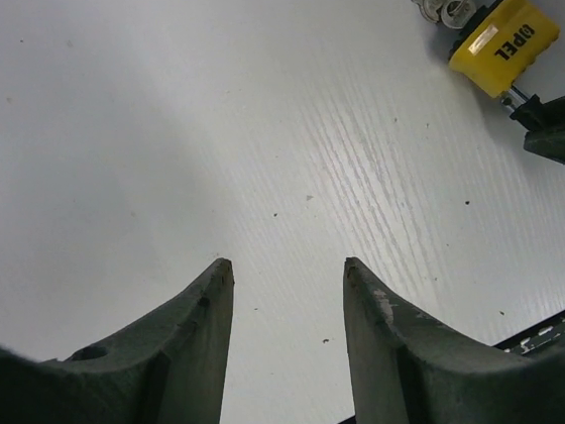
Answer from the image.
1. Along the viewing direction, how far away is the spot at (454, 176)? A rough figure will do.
Depth: 271 mm.
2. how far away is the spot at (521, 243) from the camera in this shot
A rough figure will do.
It's about 285 mm away.
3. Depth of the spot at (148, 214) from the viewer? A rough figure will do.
Depth: 253 mm.
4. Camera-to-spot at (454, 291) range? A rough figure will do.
It's 286 mm away.
